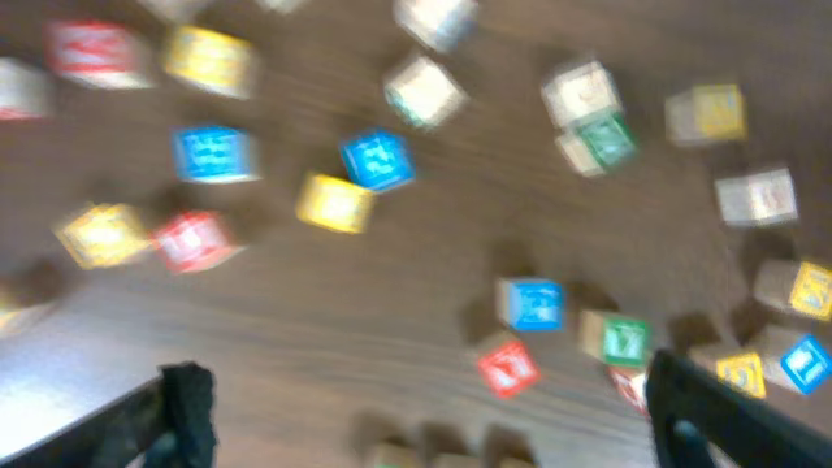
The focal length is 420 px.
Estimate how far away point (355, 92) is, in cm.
29.9
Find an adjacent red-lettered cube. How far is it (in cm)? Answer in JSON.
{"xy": [507, 365], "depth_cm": 27.8}
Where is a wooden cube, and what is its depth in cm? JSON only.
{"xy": [614, 337], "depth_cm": 28.2}
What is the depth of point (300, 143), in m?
0.30
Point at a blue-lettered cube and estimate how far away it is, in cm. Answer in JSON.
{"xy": [377, 156], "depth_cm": 27.0}
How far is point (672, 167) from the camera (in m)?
0.31
